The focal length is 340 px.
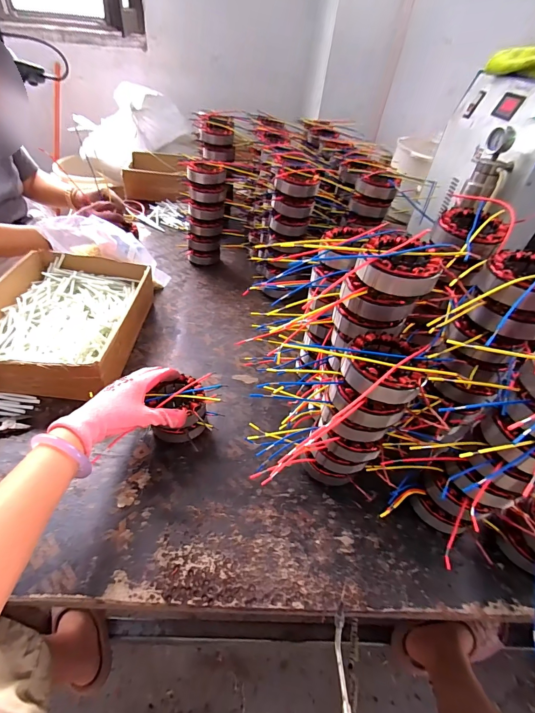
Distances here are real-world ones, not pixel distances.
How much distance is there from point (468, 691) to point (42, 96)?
2.25 metres

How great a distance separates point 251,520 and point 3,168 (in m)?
1.01

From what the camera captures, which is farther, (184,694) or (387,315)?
(184,694)

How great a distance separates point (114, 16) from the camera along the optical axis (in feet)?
3.63

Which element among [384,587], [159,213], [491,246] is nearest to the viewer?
[384,587]

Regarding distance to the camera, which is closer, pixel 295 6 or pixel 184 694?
pixel 184 694

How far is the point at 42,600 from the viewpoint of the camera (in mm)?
341

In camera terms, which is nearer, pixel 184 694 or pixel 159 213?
pixel 184 694

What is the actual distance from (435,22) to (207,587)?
1960 mm

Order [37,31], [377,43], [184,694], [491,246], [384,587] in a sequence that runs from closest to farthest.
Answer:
1. [384,587]
2. [491,246]
3. [184,694]
4. [377,43]
5. [37,31]

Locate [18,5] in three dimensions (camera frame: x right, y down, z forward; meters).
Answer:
(-1.045, -1.458, 1.459)

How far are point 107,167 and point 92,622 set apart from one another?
143.4cm

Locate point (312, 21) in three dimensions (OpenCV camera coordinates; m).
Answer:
(0.179, -1.388, 1.524)

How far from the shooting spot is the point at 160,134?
4.283 feet

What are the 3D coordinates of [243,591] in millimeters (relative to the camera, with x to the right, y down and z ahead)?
(-29, 275, 376)

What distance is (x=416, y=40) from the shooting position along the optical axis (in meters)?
1.45

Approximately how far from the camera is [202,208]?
81.0 cm

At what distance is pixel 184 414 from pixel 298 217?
0.48 meters

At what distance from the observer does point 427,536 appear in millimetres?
459

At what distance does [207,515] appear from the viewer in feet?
1.43

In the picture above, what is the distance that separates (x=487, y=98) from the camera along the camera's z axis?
32.15 inches

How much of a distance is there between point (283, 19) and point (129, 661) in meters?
2.28

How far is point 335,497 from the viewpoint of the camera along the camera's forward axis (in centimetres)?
47.9
